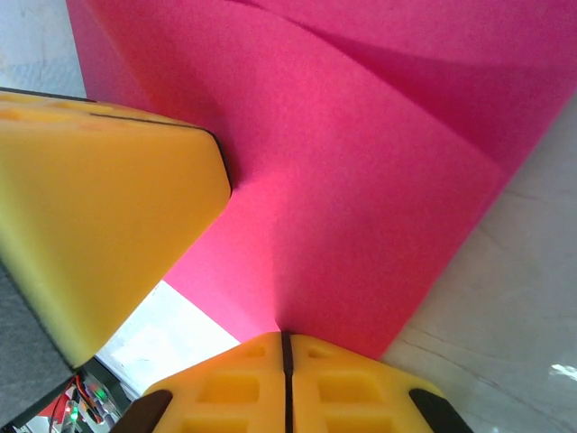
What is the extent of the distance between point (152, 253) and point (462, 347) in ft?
0.178

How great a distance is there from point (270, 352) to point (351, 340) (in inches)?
0.70

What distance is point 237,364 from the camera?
7.2 centimetres

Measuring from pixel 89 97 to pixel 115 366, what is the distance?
0.237 meters

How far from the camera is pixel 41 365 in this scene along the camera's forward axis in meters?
0.048

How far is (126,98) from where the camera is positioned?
83 millimetres

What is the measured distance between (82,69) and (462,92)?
0.089 meters

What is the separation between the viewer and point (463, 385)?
0.211 ft

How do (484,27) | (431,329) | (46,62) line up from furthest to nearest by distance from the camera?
(46,62)
(431,329)
(484,27)

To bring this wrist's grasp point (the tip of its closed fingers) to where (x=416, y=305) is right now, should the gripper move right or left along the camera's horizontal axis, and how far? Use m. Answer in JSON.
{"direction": "right", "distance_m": 0.021}

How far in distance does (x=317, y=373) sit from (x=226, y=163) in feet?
0.148

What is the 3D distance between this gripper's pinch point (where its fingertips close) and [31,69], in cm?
11.2

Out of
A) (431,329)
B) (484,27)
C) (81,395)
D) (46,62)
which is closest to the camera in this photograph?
(484,27)

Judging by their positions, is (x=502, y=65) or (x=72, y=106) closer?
(x=502, y=65)

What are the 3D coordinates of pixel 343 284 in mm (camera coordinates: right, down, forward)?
(12, 13, 68)

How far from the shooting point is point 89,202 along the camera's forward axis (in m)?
0.046

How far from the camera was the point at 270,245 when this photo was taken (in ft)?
0.250

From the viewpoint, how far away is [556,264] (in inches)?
1.76

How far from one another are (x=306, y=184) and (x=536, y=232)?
0.034 metres

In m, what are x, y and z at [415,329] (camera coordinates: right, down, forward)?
(0.024, 0.021, 0.065)

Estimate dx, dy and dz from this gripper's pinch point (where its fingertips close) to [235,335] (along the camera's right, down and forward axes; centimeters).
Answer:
(-1.6, 0.1, 1.6)

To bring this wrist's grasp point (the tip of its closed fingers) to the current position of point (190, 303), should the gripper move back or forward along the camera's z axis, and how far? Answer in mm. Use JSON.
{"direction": "forward", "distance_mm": 27}

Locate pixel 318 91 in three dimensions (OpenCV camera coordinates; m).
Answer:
(0.005, -0.019, 0.052)

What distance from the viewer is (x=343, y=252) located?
6.4 centimetres

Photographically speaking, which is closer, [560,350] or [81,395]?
[560,350]

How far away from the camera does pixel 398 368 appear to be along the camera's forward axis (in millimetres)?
73

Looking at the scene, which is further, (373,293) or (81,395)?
(81,395)
